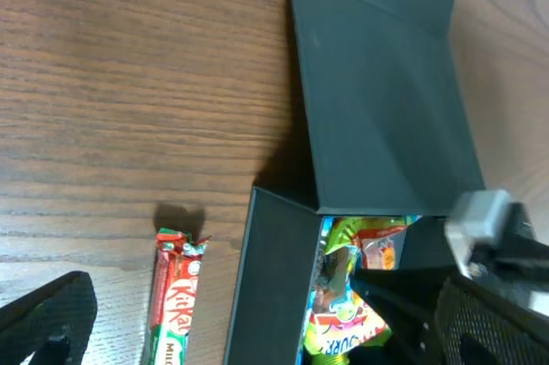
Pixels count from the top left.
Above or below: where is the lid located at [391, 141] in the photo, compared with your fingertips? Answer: In the photo, the lid located at [391, 141] is above the fingertips.
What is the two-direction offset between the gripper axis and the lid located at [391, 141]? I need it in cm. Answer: Move 9.6 cm to the right and 3.3 cm down.
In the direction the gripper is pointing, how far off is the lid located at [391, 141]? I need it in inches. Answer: About 7.1 in along the axis.
